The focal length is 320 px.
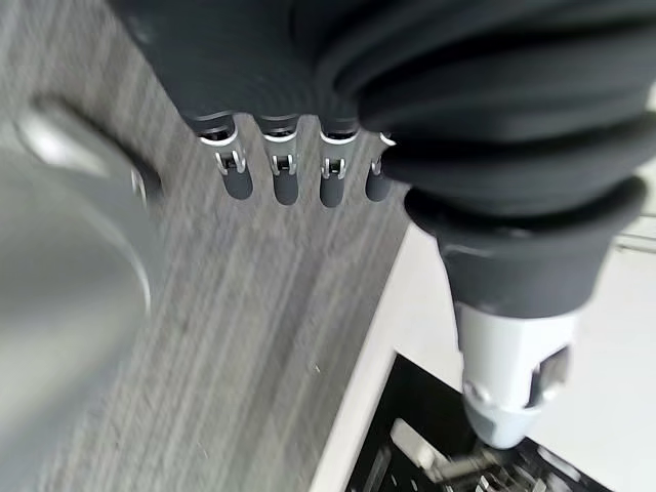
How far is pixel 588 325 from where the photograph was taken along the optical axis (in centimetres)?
54.1

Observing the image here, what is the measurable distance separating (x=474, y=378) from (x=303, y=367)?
79.7 cm

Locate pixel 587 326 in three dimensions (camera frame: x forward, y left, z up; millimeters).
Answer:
(541, -426, -104)

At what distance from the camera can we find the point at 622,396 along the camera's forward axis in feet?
1.59

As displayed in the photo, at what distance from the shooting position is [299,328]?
791mm

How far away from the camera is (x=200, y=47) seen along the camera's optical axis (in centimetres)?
6.7

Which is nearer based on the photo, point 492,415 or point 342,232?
point 492,415

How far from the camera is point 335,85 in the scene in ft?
0.22

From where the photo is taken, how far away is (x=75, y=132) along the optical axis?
1.576 feet

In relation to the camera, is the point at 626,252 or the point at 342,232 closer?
the point at 626,252

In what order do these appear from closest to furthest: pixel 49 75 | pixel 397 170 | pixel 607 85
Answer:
pixel 607 85
pixel 397 170
pixel 49 75

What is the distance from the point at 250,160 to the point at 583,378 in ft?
2.31

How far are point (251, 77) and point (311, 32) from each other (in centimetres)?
2.5

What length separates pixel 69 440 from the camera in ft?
1.94

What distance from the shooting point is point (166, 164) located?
554 mm

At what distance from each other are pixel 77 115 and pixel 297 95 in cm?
58.0

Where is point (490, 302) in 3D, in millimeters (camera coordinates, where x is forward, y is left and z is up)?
(61, -30, -7)

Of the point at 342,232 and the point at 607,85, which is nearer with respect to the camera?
the point at 607,85

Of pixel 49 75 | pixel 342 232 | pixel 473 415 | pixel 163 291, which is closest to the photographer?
pixel 473 415

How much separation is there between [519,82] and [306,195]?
2.237 feet

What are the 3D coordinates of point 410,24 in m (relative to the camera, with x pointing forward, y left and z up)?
(0.044, -0.010, 0.033)

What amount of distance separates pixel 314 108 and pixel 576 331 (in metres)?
0.65

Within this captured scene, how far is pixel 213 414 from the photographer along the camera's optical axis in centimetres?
73.1
